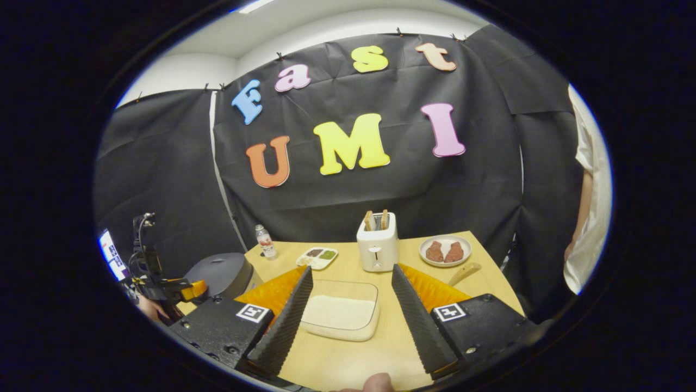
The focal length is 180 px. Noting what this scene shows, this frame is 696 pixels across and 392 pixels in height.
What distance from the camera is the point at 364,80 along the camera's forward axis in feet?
2.391

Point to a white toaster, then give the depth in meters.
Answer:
(377, 247), 0.513 meters

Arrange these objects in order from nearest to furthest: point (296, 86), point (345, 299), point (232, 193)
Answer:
point (345, 299)
point (296, 86)
point (232, 193)

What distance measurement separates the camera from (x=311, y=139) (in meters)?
0.858

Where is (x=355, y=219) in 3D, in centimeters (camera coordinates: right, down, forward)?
(3.0, 11.6, 89.6)

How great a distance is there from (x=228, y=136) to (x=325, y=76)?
0.706m

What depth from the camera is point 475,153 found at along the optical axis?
0.684 meters

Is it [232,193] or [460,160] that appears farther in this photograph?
[232,193]

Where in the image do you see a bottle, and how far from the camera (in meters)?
(265, 240), 0.694 meters

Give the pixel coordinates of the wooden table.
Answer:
(348,359)

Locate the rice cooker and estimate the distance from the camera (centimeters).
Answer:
(220, 274), 33.6 centimeters

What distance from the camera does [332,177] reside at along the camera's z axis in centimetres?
88.7

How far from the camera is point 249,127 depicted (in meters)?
0.839

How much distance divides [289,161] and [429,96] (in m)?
0.855

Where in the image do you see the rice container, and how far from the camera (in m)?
[341, 316], 0.356 m

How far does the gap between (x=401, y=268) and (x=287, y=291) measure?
90 millimetres

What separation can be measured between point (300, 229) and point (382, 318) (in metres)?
0.741

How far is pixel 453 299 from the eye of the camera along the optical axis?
73 millimetres

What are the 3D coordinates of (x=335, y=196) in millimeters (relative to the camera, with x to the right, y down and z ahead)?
(-75, -16, 892)

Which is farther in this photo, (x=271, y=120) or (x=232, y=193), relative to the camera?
(x=232, y=193)

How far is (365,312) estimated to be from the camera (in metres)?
0.359

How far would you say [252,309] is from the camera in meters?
0.061
